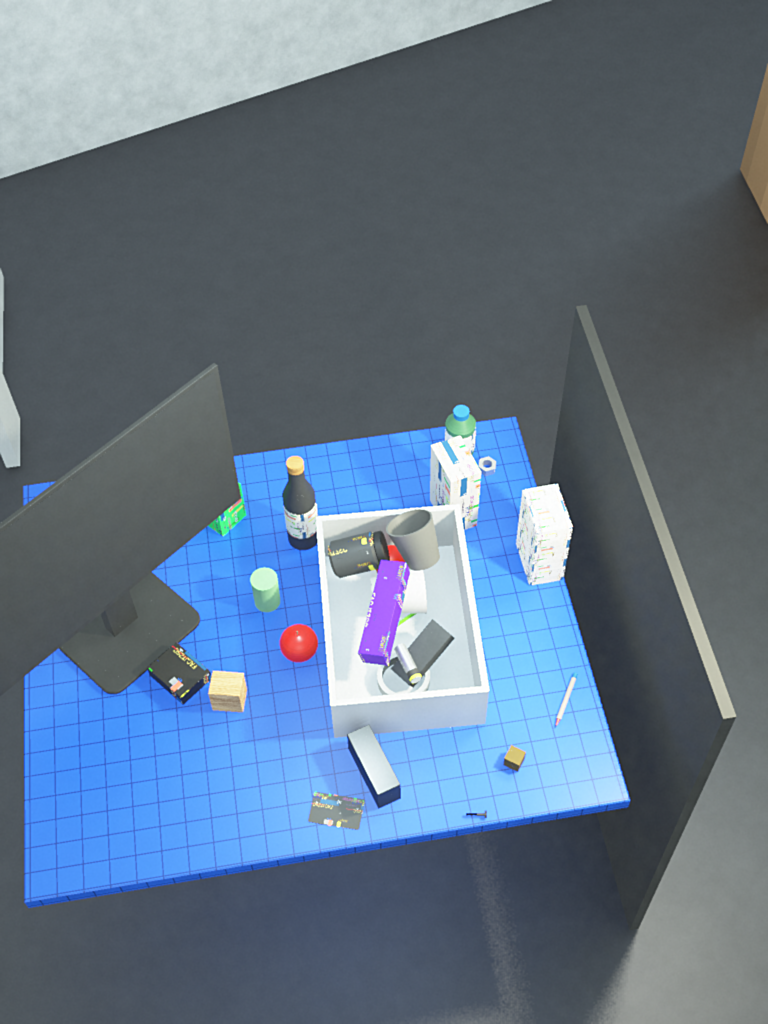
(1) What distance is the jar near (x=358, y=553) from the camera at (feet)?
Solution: 7.4 feet.
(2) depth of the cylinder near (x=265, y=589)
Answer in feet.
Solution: 7.4 feet.
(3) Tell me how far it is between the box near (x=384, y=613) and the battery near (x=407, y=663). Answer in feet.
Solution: 0.3 feet.
